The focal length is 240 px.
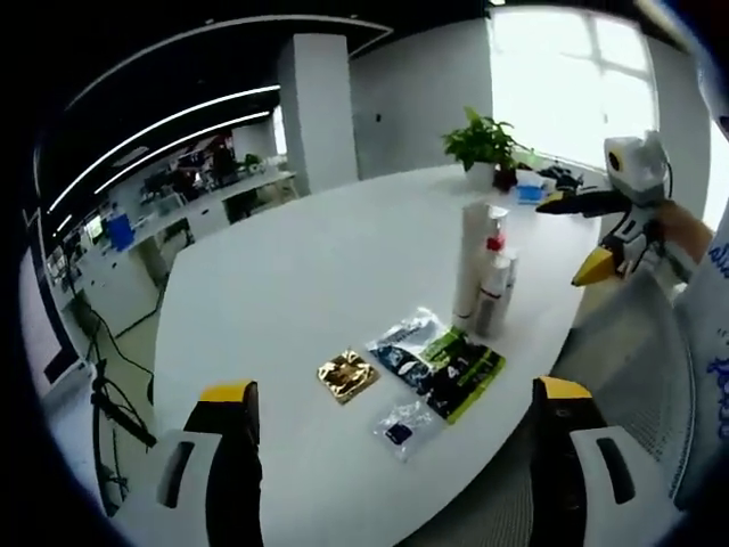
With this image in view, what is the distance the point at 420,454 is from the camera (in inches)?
7.89

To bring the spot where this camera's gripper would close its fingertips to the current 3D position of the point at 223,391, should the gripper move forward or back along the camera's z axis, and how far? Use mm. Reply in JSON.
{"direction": "back", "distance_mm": 43}

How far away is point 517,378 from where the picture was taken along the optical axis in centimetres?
25.8

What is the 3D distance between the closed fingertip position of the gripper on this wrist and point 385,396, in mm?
164

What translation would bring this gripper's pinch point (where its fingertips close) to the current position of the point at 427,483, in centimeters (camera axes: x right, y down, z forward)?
(4.1, 14.7, 4.7)

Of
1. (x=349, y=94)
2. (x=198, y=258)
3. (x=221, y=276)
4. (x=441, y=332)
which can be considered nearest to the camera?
(x=441, y=332)

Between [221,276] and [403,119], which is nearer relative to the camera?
[221,276]

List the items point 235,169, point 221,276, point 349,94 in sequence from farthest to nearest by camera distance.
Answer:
point 235,169 → point 349,94 → point 221,276

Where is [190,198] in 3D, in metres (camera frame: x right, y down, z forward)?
(-2.815, -1.169, 2.432)

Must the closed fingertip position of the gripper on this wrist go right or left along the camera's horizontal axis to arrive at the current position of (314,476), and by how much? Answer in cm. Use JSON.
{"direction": "left", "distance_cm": 7.3}

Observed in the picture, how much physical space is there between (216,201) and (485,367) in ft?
7.775

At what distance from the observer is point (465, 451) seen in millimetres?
195

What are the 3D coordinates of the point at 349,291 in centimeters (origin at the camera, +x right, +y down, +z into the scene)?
(-7.1, 1.9, 43.8)

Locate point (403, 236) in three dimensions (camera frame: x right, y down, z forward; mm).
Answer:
(41, -114, 615)

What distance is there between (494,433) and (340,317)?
0.284 m

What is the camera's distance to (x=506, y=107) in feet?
5.586

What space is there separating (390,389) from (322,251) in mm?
407

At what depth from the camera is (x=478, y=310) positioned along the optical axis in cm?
30.1

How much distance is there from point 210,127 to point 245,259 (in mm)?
5082

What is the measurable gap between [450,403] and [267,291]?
15.98 inches

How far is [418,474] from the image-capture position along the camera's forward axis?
0.595 feet

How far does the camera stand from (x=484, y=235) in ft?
0.863

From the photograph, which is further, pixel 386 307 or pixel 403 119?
pixel 403 119

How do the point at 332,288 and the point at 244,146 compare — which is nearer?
the point at 332,288

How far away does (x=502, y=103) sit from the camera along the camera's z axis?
1695 mm

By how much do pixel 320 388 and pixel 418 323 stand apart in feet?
0.560

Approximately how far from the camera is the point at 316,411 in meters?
0.248
